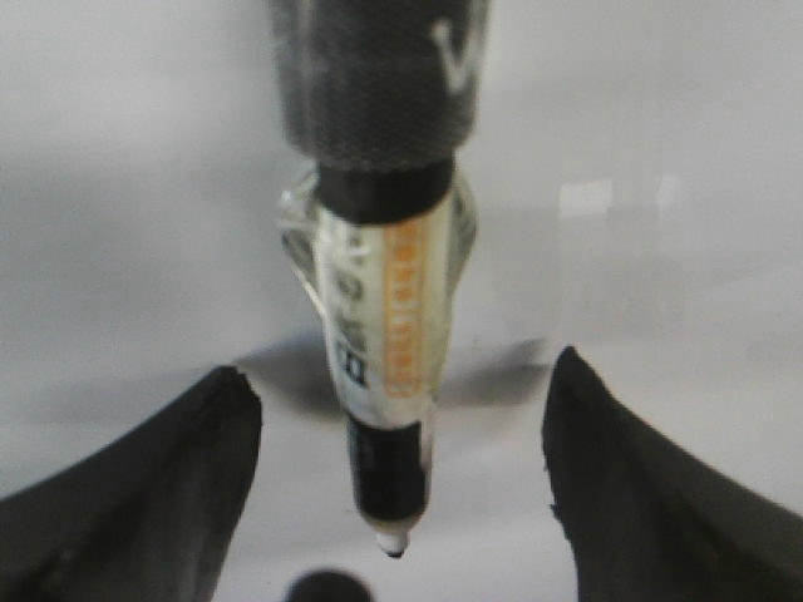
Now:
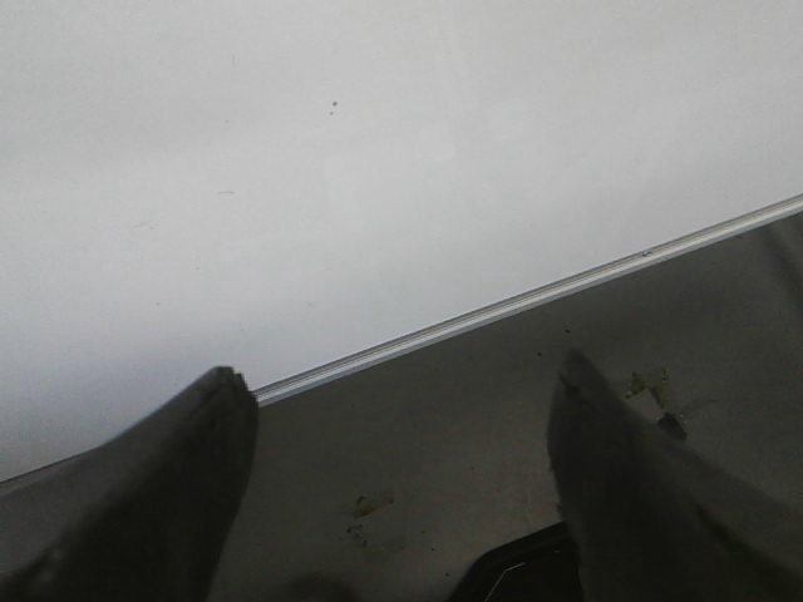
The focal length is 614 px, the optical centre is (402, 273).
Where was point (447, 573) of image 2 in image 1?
out of view
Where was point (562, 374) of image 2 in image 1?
on the gripper
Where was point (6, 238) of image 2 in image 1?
out of view
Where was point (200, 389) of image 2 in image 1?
on the gripper
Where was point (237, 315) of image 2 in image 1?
out of view
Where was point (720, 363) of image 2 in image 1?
out of view
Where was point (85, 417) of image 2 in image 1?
out of view
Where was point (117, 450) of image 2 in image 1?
on the gripper
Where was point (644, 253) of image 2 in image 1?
out of view
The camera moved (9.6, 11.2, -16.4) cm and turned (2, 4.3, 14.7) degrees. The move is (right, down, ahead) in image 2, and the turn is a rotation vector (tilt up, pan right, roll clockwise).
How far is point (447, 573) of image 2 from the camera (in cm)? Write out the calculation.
Match in image 1: out of view, so can't triangulate
Estimated depth ~ 100.2 cm
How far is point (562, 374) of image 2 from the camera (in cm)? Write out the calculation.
Match in image 1: it moves with the camera, so can't triangulate
Estimated depth ~ 10.9 cm
